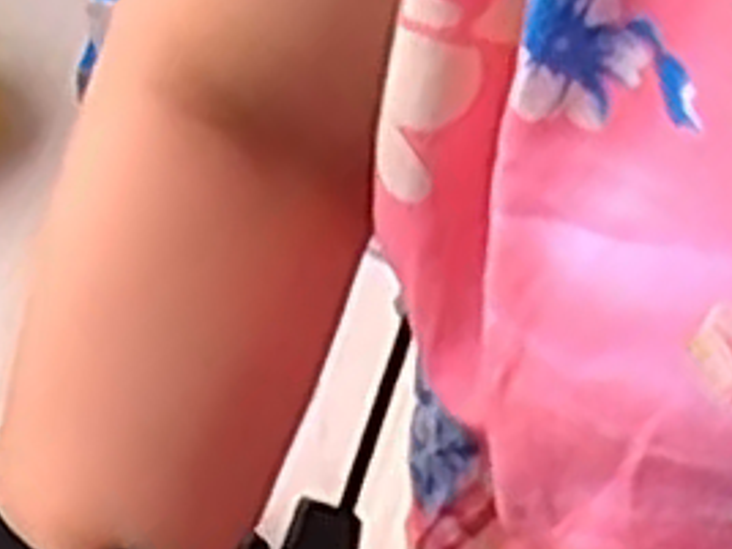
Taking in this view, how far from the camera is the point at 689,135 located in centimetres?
29.1

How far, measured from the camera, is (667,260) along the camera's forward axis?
29.3 cm

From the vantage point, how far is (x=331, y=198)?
415 millimetres

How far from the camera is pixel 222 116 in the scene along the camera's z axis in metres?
0.38

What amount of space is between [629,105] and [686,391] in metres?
0.05

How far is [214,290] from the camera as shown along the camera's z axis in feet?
1.30

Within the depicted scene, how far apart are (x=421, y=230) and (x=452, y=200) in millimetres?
13

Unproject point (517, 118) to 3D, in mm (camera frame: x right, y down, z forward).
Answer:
(28, -29, 313)

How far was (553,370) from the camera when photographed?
1.068ft

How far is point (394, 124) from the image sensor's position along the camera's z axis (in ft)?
1.18

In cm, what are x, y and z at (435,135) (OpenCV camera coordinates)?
(1.5, -3.0, 35.7)

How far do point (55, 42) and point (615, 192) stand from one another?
0.53m

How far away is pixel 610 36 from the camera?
0.30 m

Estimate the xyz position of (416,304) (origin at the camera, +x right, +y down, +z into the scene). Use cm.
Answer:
(1.2, 0.7, 38.9)

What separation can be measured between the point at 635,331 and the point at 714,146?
39 mm

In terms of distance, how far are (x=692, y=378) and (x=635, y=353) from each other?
0.01m

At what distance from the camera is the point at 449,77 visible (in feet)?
1.12
